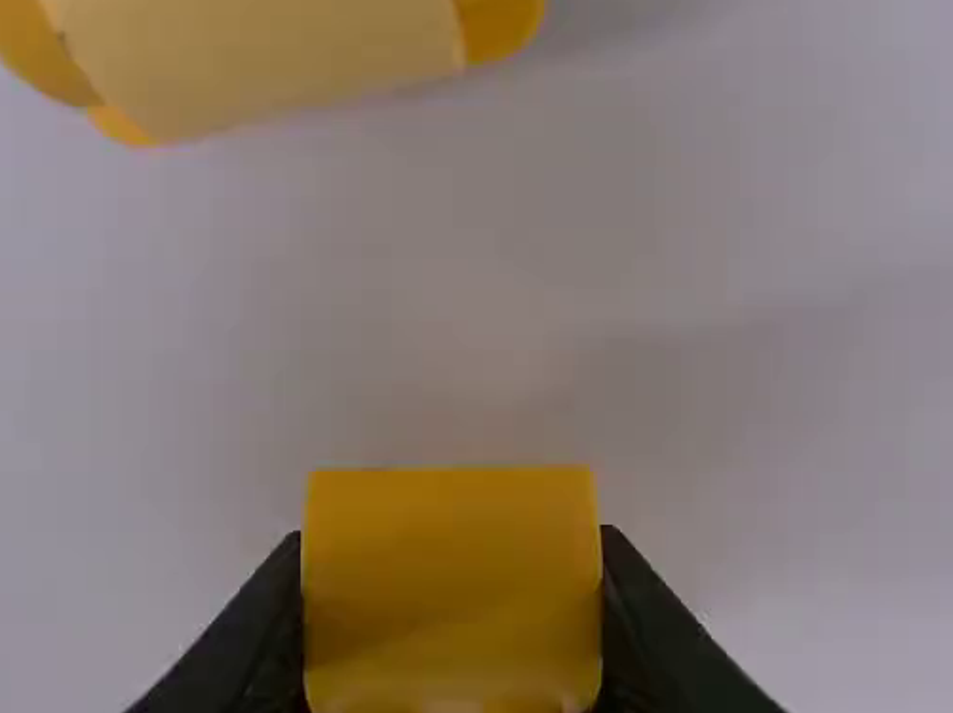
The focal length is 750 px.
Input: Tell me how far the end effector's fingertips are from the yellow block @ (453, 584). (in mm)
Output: 16 mm
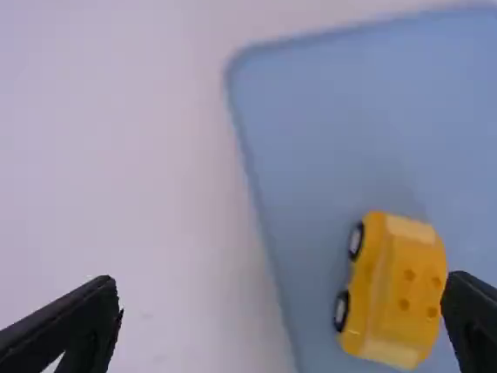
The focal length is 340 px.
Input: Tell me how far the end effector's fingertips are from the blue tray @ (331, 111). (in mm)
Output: 206 mm
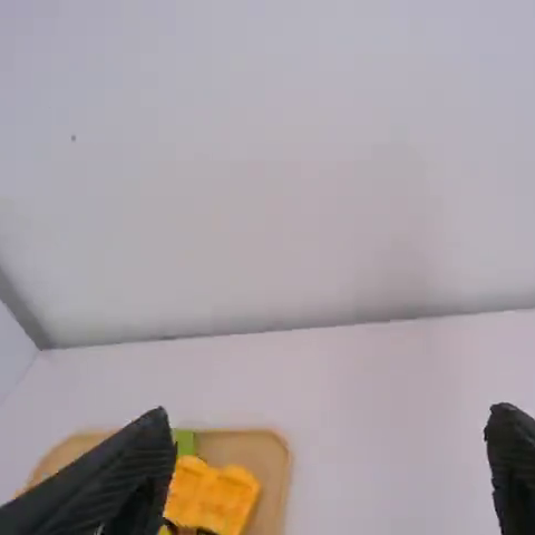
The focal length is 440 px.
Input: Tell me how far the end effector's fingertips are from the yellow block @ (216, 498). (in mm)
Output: 335 mm
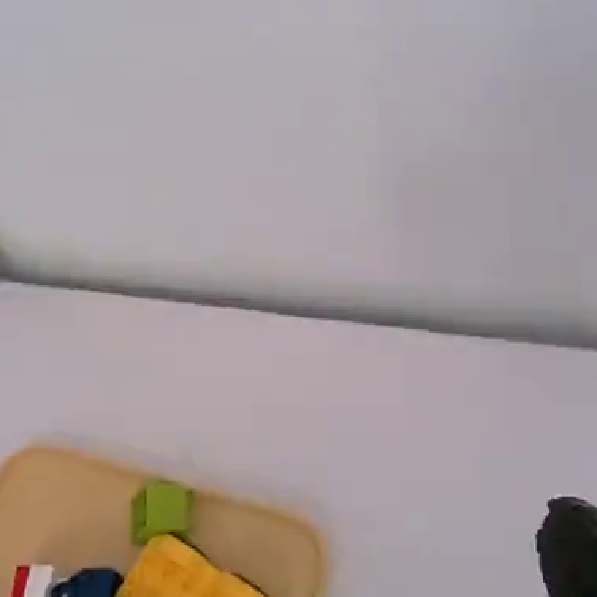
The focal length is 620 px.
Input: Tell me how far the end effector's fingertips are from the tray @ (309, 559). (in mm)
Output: 322 mm
